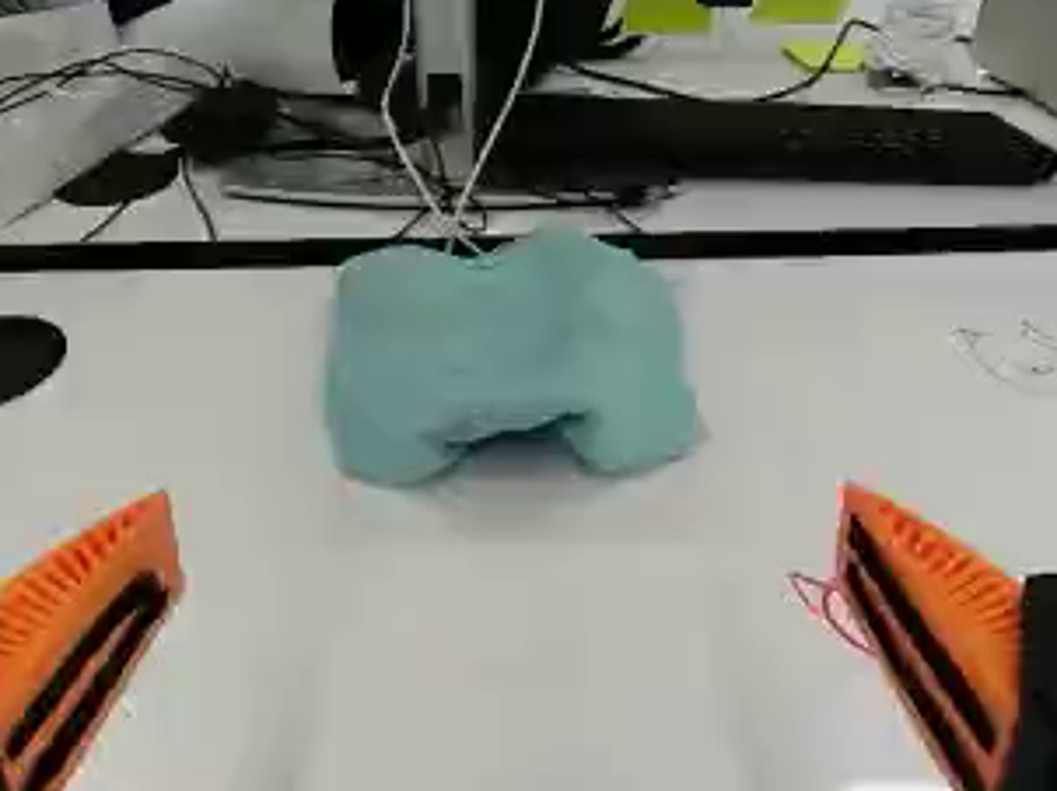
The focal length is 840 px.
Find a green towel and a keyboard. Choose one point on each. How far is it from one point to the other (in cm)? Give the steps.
Green towel: pixel (547, 334), depth ≈ 45.0 cm
Keyboard: pixel (561, 138), depth ≈ 62.3 cm
Difference across the image ≈ 14.6 cm
Depth difference = 62.3 − 45.0 = 17.3 cm
Distance = √(difference across the image² + depth difference²) = √(14.6² + 17.3²) = 22.6 cm
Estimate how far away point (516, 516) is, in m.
0.379
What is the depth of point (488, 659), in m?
0.320
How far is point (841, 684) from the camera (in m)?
0.312
